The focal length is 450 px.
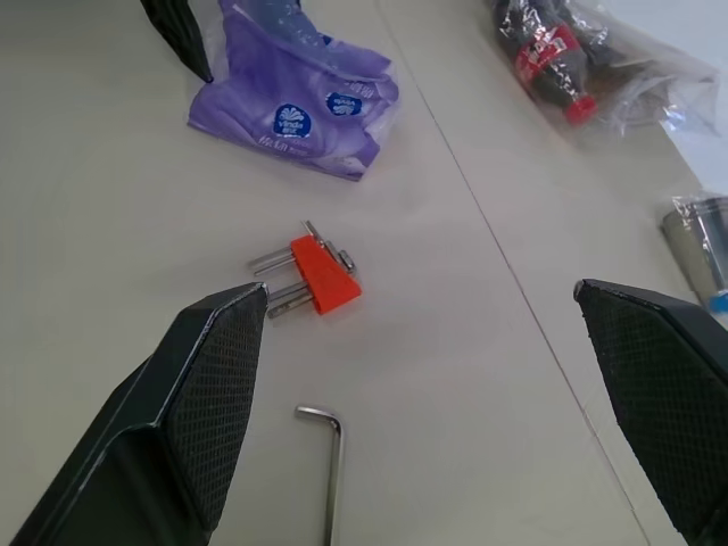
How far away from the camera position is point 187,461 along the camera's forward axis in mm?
63

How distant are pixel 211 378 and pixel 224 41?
0.28 meters

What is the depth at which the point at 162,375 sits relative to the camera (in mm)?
64

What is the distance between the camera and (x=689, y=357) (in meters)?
0.07

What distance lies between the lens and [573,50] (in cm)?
42.9

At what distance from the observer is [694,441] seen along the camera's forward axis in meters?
0.07

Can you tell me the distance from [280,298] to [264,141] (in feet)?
0.33

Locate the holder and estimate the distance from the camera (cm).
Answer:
(321,274), 26.6 cm

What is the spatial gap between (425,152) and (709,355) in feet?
1.10

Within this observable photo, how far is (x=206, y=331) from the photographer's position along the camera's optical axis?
0.237 feet

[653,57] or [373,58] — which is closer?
[373,58]

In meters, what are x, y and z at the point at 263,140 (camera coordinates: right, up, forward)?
(-0.060, 0.082, 0.281)

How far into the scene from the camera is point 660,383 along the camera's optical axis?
0.240ft

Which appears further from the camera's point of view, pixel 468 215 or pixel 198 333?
pixel 468 215

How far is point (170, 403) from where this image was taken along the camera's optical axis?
0.06m

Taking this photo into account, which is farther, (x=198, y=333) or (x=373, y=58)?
(x=373, y=58)

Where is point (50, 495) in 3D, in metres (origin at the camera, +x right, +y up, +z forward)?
(-0.036, -0.026, 0.052)

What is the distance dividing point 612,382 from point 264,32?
0.28m
